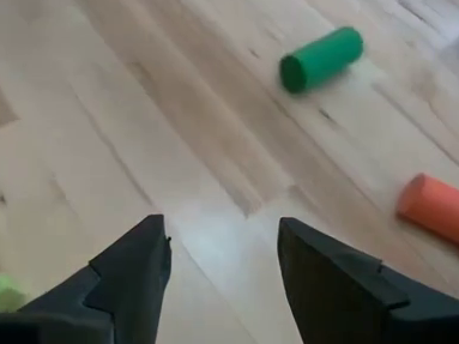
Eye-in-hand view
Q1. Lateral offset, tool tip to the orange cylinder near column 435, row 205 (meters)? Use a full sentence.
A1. To be in line with the orange cylinder near column 435, row 205, the fingertips should slide 0.141 meters right.

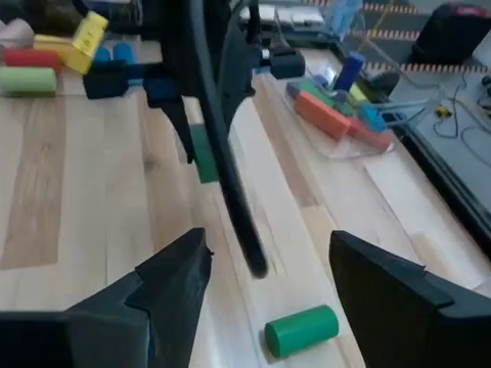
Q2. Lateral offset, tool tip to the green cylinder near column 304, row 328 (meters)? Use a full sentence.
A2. To be in line with the green cylinder near column 304, row 328, the fingertips should slide 0.044 meters right.

